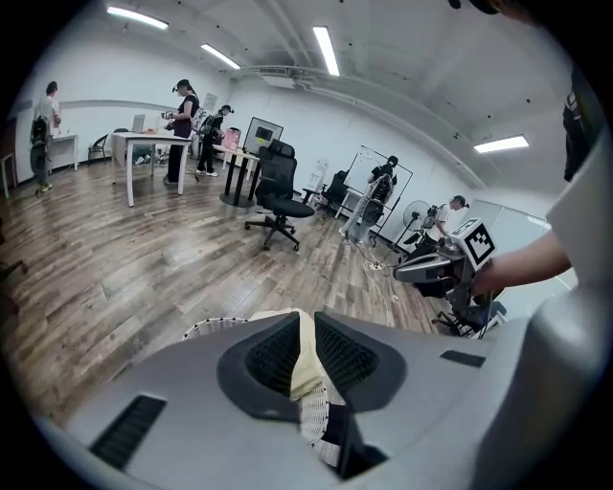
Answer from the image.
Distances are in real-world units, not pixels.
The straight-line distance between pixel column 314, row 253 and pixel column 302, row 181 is 9 ft.
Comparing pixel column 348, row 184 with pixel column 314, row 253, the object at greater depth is pixel column 348, row 184.
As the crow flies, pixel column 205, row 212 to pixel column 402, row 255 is 13 ft.
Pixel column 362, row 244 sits 9 ft from the camera.
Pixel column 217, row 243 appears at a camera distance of 4 ft.
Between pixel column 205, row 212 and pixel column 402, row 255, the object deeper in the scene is pixel column 402, row 255.
